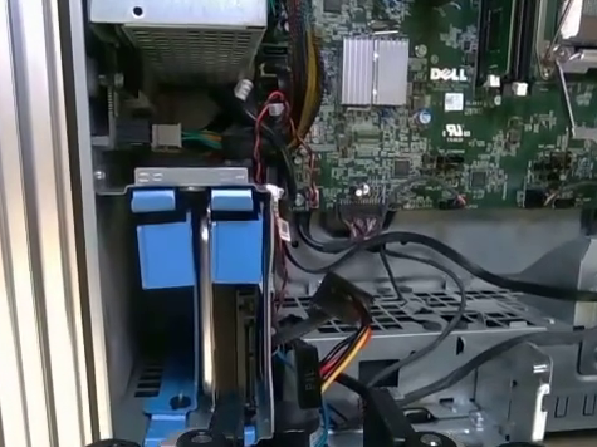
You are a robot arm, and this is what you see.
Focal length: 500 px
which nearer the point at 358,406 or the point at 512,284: The point at 358,406
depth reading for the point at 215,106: 33.1 cm
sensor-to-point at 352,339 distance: 19.6 cm
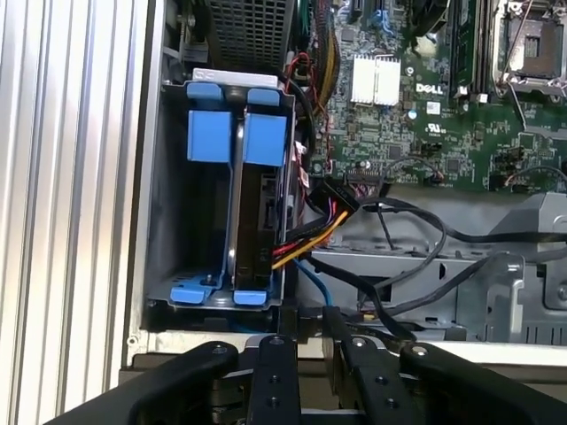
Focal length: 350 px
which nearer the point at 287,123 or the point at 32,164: The point at 287,123
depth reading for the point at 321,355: 17.2 cm
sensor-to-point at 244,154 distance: 18.2 cm
